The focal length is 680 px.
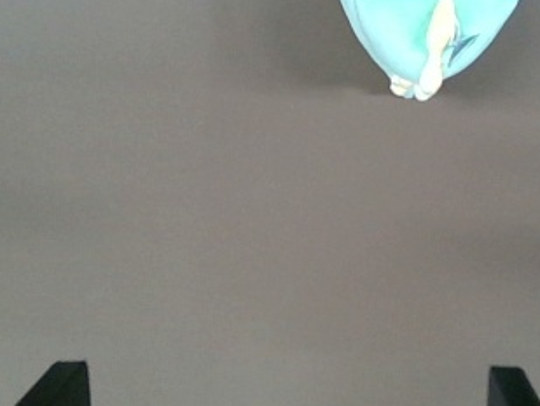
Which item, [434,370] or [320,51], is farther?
[434,370]

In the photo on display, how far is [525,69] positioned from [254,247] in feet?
0.925

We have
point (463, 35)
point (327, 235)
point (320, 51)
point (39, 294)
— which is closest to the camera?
point (463, 35)

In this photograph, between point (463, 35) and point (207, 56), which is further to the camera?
point (207, 56)

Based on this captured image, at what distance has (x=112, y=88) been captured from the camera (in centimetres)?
58.5

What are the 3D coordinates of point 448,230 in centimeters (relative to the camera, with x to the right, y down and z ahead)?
(15.8, 2.4, 59.2)

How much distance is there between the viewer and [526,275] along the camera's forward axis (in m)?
0.596

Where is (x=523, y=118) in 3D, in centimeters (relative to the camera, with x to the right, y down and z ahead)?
(21.5, -7.1, 55.2)

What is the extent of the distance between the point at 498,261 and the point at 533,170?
8.8cm

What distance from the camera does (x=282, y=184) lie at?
596mm

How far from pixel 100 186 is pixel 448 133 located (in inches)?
12.10

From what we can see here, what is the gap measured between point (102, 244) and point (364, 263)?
0.236 m

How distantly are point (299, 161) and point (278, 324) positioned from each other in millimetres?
157

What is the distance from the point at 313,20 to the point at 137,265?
0.272m

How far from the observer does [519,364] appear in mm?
625

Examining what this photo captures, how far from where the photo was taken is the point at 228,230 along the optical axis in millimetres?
615

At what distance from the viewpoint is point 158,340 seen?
65.8cm

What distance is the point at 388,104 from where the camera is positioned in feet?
1.844

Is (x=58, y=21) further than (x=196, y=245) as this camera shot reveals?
No

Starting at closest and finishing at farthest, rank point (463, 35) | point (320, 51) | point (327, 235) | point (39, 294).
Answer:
point (463, 35) → point (320, 51) → point (327, 235) → point (39, 294)

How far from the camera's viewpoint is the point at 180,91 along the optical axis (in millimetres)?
580

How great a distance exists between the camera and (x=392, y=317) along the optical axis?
624mm

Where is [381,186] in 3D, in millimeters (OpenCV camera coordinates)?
(98, -15, 586)
